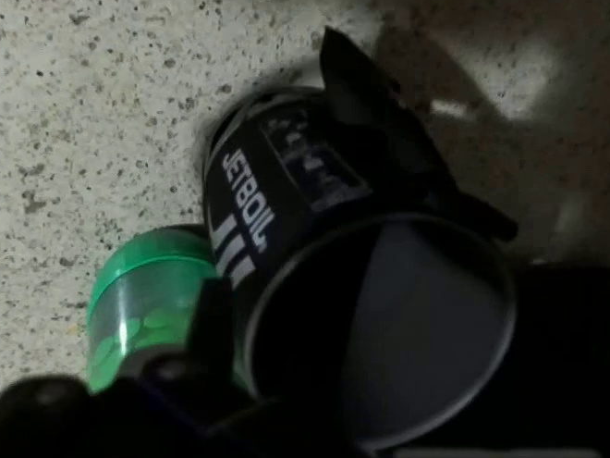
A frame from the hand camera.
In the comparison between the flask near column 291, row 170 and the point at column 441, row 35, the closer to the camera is the flask near column 291, row 170.
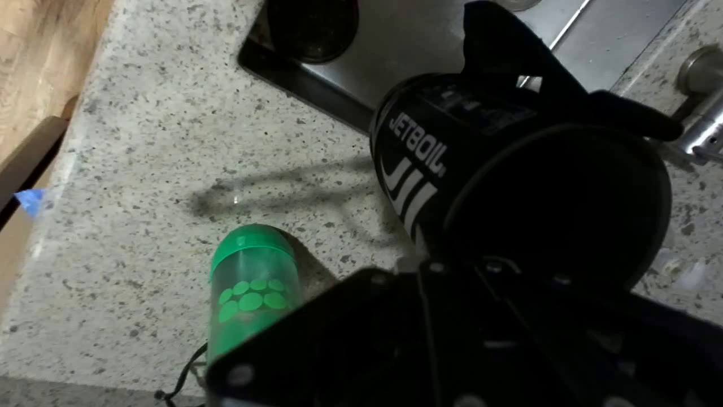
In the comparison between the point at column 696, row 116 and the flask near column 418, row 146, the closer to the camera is the flask near column 418, row 146.
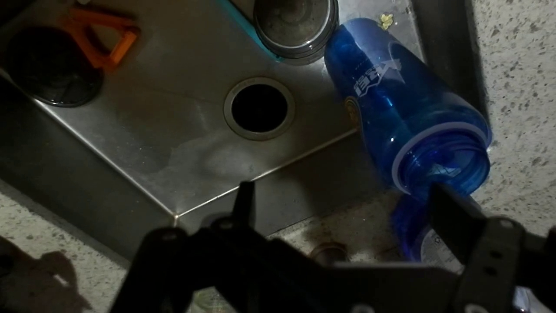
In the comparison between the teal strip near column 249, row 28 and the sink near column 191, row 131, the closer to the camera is the teal strip.
